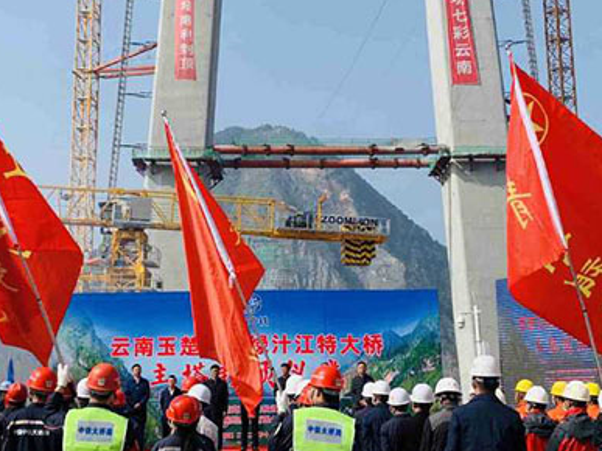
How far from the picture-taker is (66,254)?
27.3 feet

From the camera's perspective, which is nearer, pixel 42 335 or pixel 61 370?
pixel 61 370

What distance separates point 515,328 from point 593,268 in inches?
798

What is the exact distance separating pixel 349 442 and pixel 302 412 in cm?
38

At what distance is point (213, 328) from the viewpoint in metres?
8.23

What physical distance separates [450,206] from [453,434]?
28917mm

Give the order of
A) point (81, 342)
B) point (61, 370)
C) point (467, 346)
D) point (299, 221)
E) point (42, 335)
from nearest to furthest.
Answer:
point (61, 370)
point (42, 335)
point (81, 342)
point (467, 346)
point (299, 221)

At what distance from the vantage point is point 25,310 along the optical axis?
818 centimetres

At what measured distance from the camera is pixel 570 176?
7.03 m

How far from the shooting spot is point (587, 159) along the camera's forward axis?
7.08 metres

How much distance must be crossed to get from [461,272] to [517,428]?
28.1m

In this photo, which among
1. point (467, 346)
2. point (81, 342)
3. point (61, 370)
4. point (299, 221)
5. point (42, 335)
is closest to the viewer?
point (61, 370)

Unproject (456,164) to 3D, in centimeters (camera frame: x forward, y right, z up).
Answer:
(3419, 599, 239)

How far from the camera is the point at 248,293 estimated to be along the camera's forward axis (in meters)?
9.10

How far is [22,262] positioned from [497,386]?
170 inches

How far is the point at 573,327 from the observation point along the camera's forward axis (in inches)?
271

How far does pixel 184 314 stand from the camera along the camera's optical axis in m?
22.4

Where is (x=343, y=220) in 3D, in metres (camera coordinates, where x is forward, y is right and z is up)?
(41.77, 1.97, 0.28)

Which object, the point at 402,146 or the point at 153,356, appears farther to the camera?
the point at 402,146

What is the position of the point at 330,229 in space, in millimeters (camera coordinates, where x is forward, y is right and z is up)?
(41512, 1369, -162)

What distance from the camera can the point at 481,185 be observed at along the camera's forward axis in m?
34.2

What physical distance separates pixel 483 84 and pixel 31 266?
2801 cm
